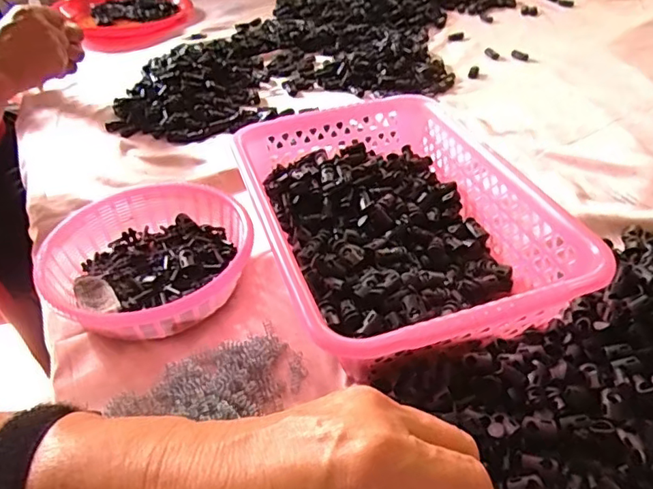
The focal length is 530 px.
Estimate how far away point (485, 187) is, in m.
0.417
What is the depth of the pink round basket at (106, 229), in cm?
44.6
